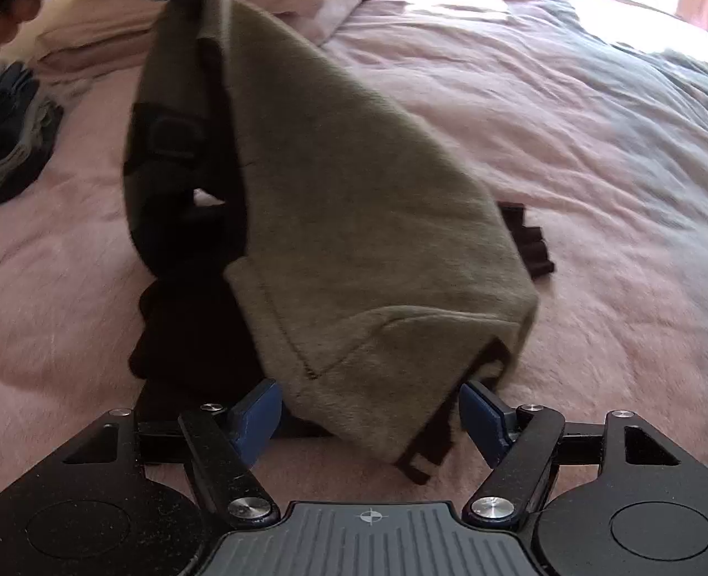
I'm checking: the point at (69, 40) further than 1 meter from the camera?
no
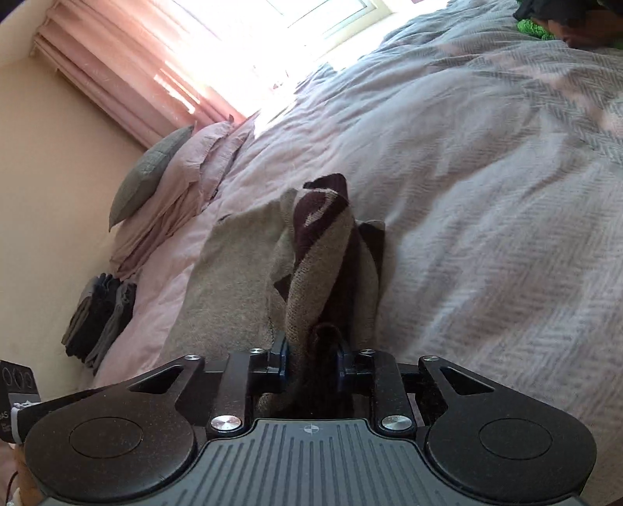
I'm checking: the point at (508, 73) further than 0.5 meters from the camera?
no
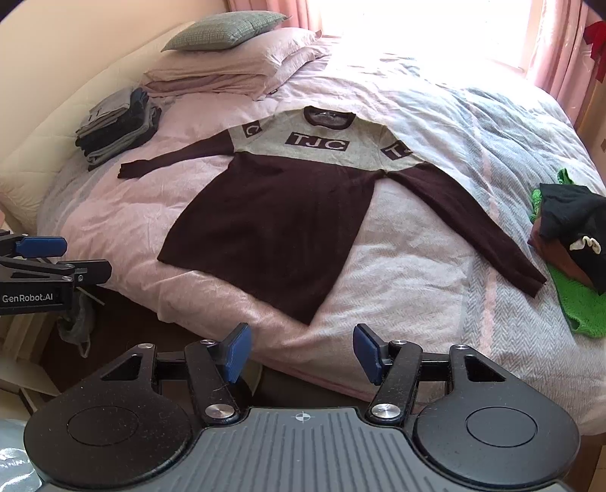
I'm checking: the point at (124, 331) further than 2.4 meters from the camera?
no
